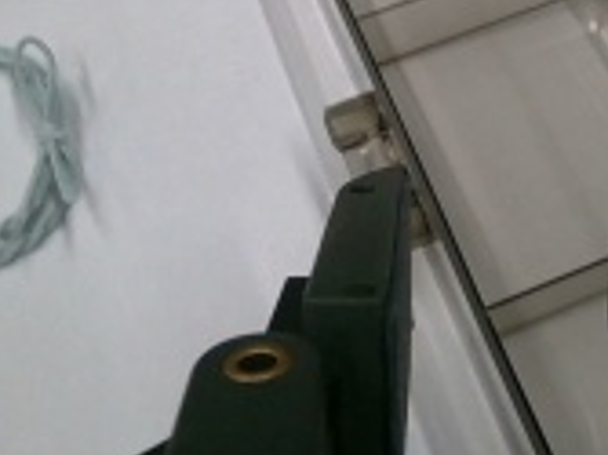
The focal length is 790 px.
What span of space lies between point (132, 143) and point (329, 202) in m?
0.048

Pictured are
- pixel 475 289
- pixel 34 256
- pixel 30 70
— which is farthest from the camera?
pixel 30 70

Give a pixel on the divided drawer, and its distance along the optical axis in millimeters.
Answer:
(533, 121), 172 millimeters

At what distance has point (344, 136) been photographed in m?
0.160

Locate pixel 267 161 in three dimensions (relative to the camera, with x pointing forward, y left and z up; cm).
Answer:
(18.0, 0.7, 1.5)

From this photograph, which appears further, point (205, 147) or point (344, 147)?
point (205, 147)

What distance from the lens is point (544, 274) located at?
156 millimetres

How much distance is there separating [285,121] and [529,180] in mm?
57

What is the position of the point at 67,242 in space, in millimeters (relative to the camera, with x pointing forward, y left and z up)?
(180, 49, -3)

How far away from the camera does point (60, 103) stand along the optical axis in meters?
0.196

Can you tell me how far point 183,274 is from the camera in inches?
6.74

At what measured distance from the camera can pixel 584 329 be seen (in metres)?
0.150

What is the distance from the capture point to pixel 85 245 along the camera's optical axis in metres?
0.179

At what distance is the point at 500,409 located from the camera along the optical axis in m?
0.147

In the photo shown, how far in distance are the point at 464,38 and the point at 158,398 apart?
10.5 centimetres

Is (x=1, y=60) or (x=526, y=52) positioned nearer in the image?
(x=526, y=52)

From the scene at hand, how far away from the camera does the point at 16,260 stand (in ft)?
0.590

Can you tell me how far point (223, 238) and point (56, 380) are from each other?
0.042 m
